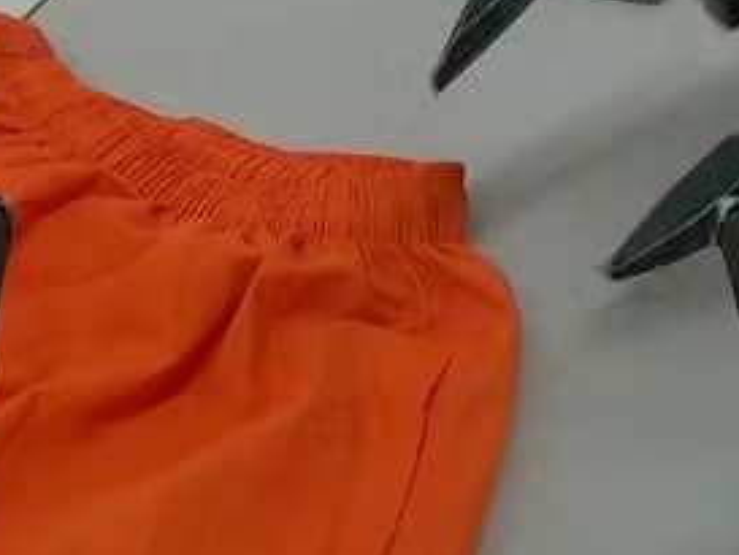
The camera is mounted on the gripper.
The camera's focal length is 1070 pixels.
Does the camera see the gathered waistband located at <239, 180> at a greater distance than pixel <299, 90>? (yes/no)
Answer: no
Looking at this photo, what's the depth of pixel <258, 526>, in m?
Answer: approximately 0.253 meters
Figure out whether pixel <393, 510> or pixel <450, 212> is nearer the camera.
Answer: pixel <393, 510>
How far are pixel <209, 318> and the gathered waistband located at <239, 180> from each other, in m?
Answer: approximately 0.063 meters
